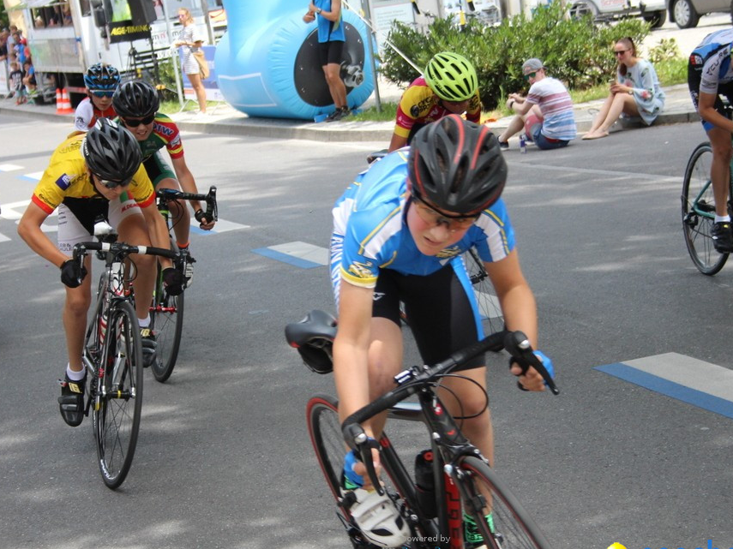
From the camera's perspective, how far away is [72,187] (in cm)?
584

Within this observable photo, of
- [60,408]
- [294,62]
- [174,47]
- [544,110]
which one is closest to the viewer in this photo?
[60,408]

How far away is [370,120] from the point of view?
1923cm

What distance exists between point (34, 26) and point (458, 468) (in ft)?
118

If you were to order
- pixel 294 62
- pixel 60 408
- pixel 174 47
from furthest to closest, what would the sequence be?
pixel 174 47, pixel 294 62, pixel 60 408

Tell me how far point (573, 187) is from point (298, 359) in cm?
547

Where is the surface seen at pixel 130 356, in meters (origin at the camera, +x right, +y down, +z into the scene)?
(-1.13, 0.39, 5.34)

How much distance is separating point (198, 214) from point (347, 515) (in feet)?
12.4

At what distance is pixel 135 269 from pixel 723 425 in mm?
3128

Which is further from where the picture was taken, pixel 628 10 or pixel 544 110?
pixel 628 10

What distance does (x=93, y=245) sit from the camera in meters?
5.35

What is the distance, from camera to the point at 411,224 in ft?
10.9

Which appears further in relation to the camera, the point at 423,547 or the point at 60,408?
the point at 60,408

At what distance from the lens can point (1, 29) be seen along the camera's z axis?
2848 inches

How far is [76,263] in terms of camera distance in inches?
205

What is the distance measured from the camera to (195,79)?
26596 millimetres

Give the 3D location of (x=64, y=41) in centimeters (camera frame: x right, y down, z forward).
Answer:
(-885, -684, 3265)

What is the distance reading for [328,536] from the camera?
14.8ft

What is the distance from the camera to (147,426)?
623 cm

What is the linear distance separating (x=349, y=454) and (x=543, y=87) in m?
11.9

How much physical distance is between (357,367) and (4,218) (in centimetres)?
1243

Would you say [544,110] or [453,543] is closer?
[453,543]

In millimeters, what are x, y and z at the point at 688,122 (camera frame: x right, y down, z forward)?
(4279, -2015, 14979)
